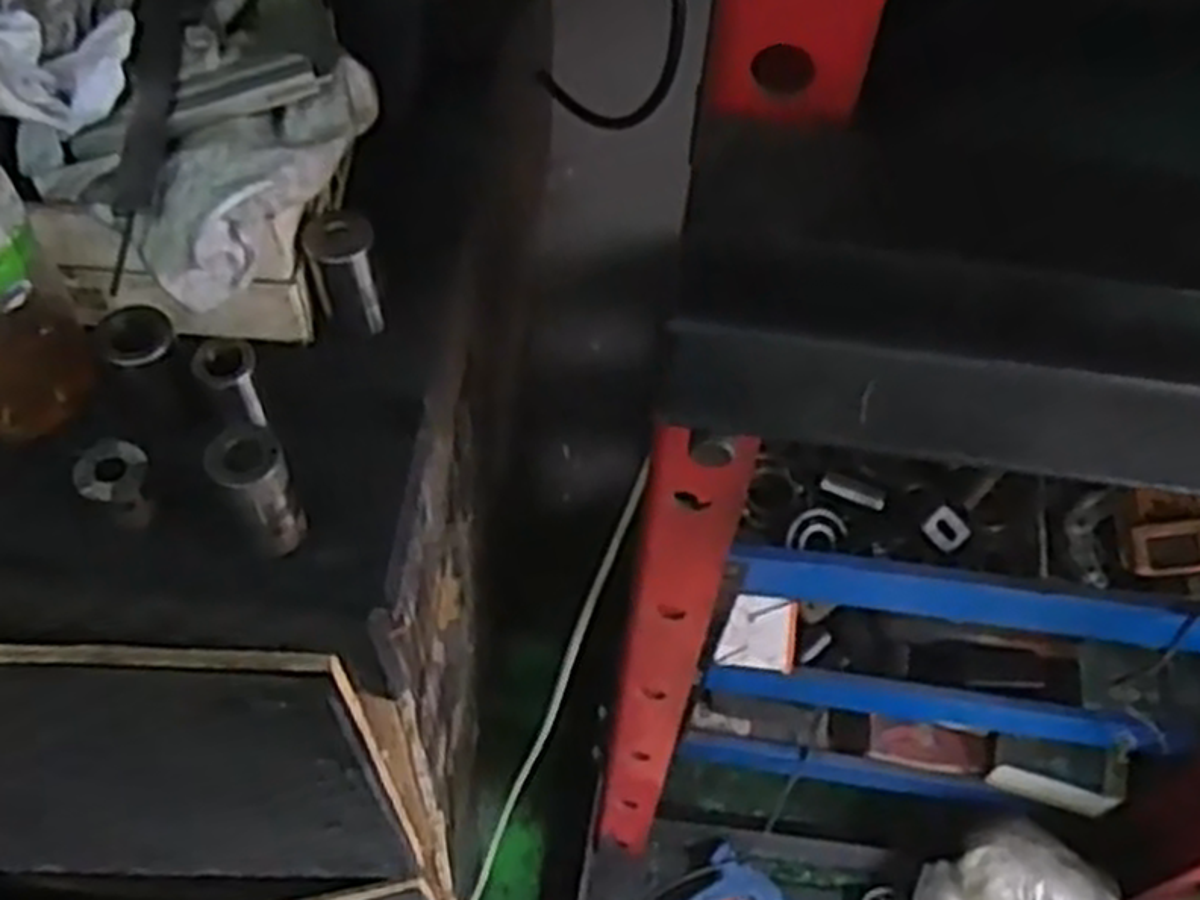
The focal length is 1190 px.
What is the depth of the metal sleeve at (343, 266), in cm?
51.9
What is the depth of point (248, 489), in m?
0.44
